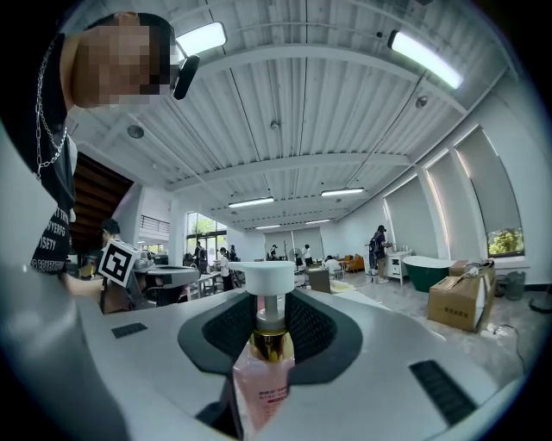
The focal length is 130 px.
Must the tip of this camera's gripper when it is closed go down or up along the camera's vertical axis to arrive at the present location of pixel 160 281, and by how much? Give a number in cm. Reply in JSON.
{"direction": "down", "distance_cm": 5.1}

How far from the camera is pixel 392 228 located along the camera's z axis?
3188 millimetres

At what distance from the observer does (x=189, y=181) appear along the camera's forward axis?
2.324 meters

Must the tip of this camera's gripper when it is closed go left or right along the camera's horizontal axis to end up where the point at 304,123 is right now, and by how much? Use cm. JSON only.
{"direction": "right", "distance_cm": 44.0}

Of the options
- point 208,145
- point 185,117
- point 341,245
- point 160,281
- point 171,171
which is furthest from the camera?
point 341,245

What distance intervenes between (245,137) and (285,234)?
4289 mm

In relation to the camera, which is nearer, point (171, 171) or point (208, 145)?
point (208, 145)

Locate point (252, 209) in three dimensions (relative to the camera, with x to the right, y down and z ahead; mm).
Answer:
(-727, -446, 4363)

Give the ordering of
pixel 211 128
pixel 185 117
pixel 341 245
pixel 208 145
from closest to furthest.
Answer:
1. pixel 185 117
2. pixel 211 128
3. pixel 208 145
4. pixel 341 245

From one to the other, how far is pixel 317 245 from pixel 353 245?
64.58 inches

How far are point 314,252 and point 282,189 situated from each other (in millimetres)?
3228

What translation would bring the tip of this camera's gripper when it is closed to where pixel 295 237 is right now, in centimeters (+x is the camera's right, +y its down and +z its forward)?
(93.6, 56.9, 539.3)

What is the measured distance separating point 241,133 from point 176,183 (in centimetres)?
183.6

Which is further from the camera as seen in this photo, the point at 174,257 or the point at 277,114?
the point at 174,257

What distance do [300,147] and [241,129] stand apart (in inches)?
40.00

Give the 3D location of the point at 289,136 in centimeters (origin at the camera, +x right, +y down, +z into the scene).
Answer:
(23.8, -131.4, 175.7)

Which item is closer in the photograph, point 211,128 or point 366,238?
point 211,128

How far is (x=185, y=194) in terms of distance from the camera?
2.890 m

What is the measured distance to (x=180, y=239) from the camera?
8.319ft

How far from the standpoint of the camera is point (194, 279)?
0.235 meters

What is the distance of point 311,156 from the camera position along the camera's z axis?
2166 millimetres

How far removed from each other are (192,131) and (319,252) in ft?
18.126

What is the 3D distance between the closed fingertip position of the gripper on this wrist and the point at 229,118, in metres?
1.930

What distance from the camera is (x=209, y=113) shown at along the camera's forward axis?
121.3cm

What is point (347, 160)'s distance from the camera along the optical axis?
209.8 cm

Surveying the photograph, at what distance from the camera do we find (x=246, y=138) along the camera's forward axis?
1715 millimetres

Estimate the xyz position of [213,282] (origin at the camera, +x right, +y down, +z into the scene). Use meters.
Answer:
(-1.626, 1.604, 3.162)
